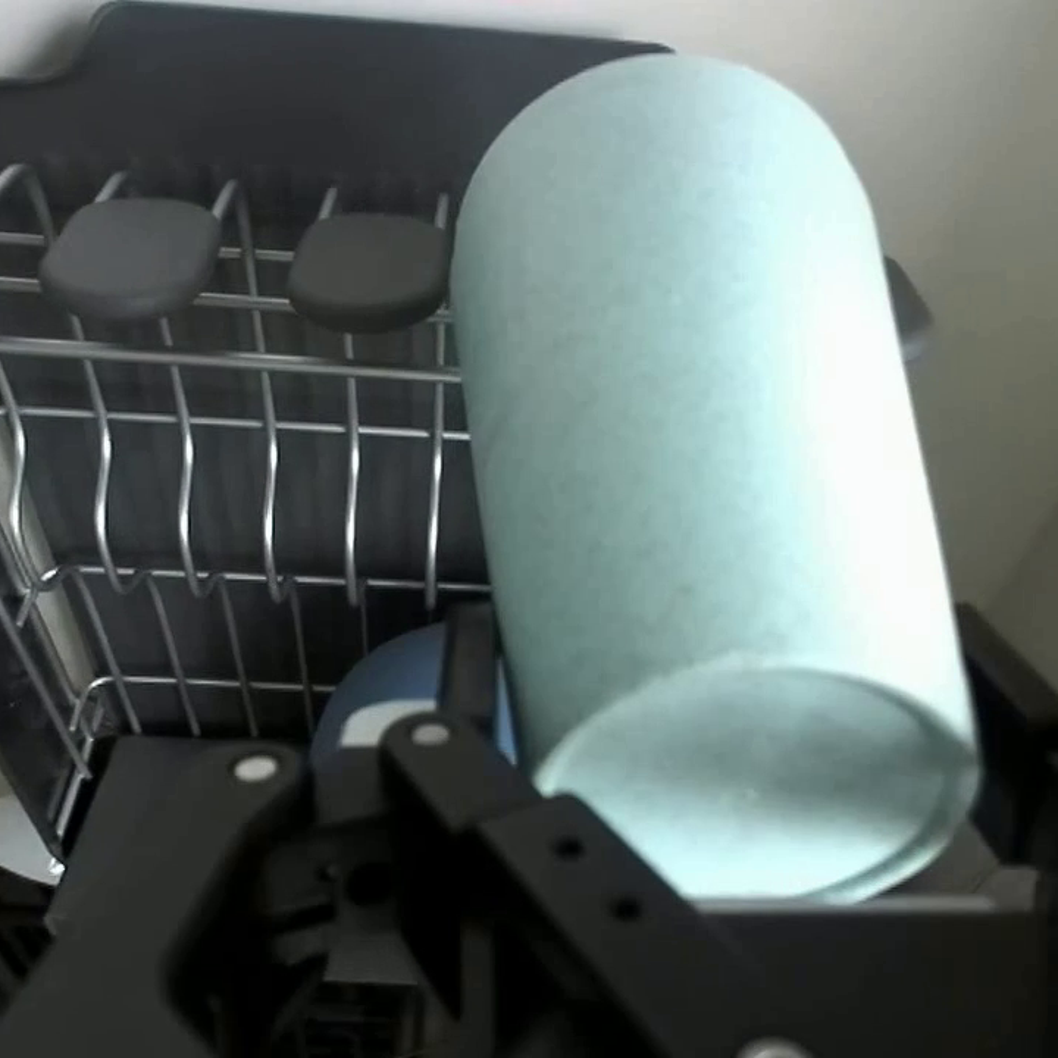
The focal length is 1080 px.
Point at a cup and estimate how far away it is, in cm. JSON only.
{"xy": [685, 384], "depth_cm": 14.3}
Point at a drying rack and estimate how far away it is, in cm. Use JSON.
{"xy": [331, 90], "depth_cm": 33.6}
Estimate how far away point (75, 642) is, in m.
0.509
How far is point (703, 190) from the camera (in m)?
0.157
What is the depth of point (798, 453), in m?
0.139
